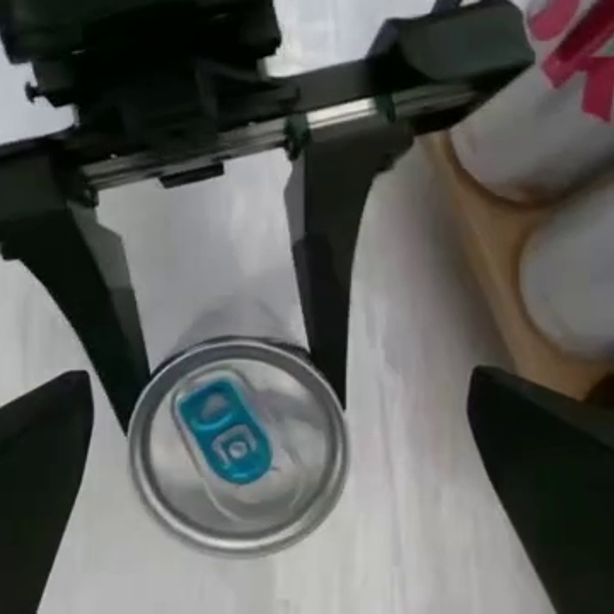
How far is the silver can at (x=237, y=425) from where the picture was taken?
13.9 cm

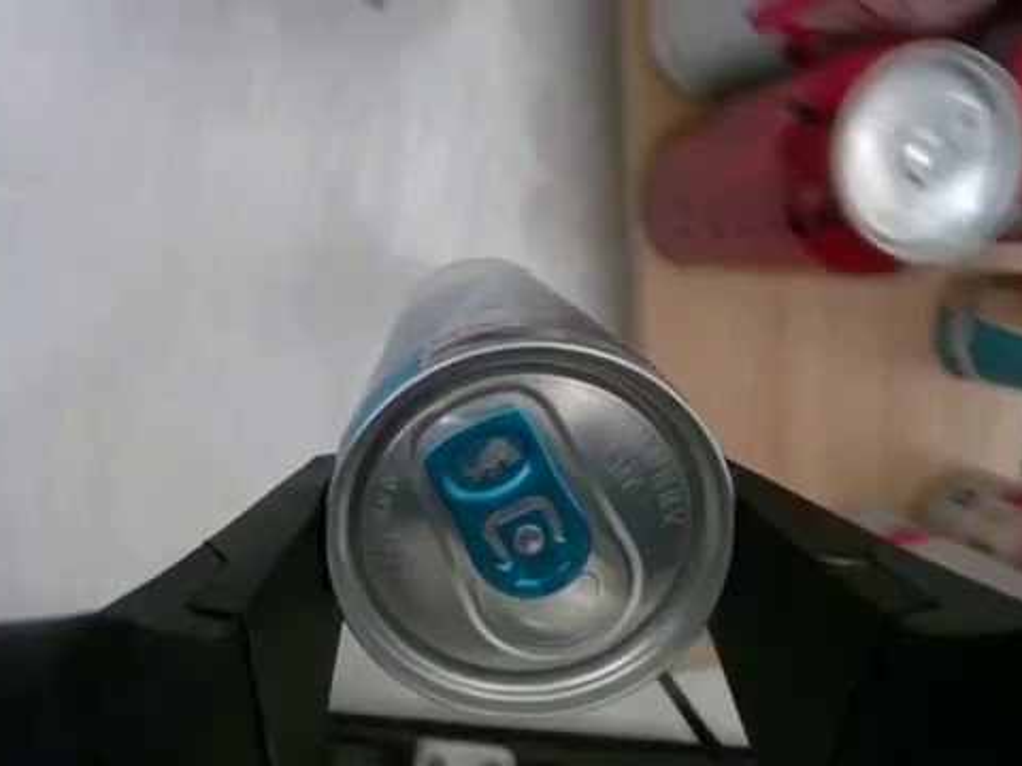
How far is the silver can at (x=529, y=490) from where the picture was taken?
9.3 cm

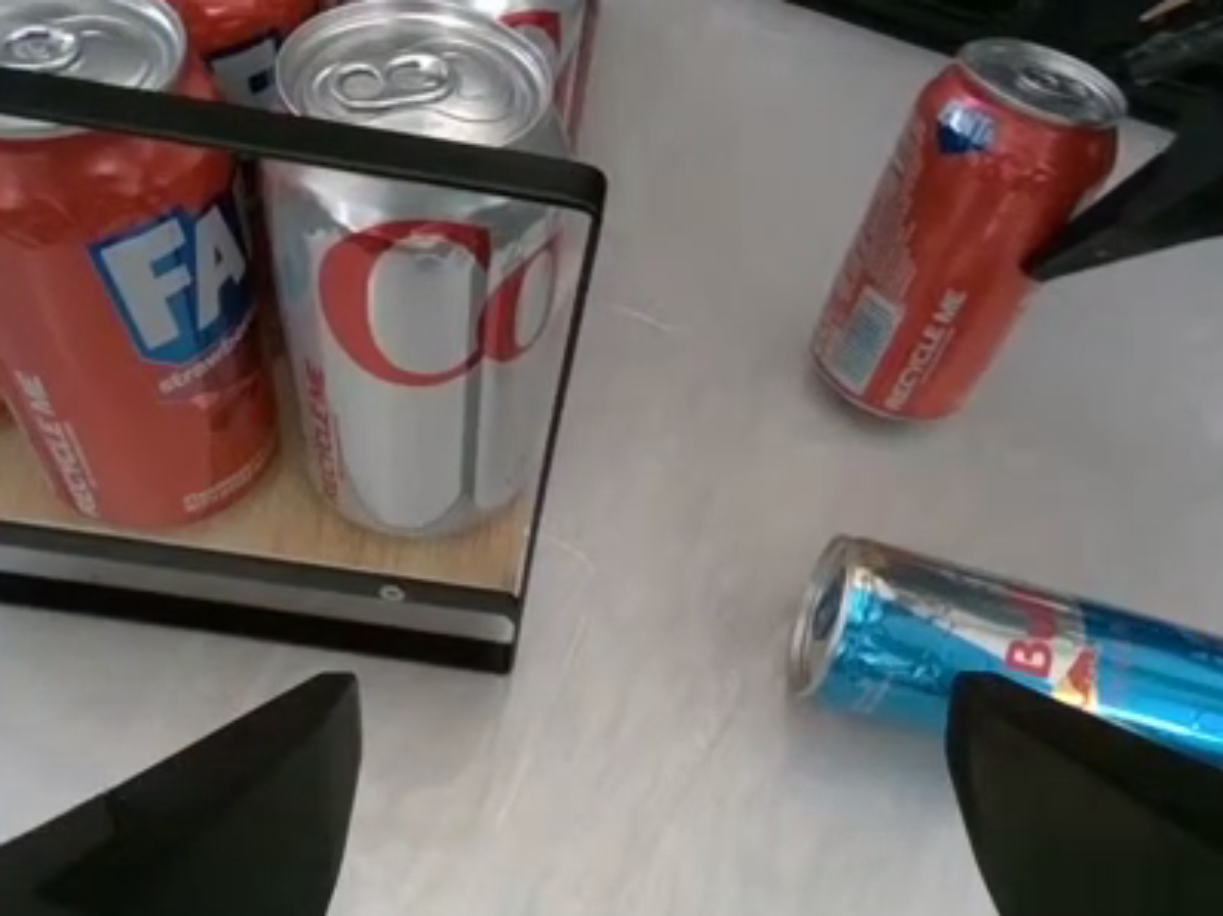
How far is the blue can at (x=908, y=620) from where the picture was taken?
27.7 cm

